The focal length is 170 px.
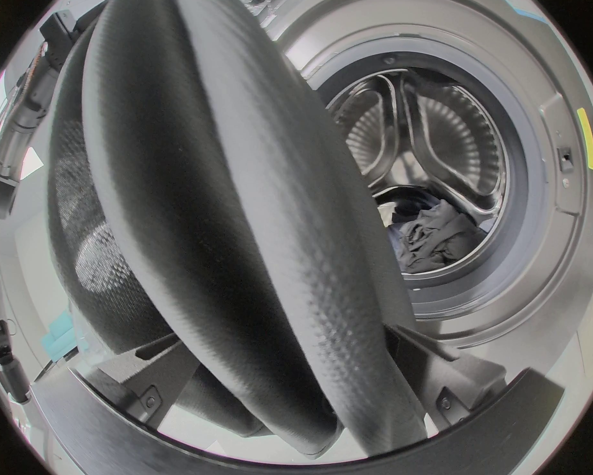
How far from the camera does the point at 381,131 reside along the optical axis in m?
0.342

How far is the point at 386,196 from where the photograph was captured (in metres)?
0.413

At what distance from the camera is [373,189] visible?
422 mm

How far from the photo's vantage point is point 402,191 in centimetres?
37.7

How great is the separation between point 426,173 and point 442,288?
279 mm

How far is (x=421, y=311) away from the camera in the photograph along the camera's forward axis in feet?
0.592

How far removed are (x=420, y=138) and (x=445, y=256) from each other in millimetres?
265

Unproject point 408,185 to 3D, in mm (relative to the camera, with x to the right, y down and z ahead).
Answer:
(275, -128, 356)

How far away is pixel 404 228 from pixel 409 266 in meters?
0.088

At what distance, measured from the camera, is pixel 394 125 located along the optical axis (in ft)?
1.026

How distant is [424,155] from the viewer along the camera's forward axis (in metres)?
0.298

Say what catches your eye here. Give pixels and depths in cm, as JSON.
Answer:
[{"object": "drum", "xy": [436, 238], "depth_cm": 23.2}]

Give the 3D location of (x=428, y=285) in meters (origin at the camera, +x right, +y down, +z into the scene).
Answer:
(0.194, 0.070, 0.200)

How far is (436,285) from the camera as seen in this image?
188 mm

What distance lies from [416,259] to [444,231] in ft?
0.227
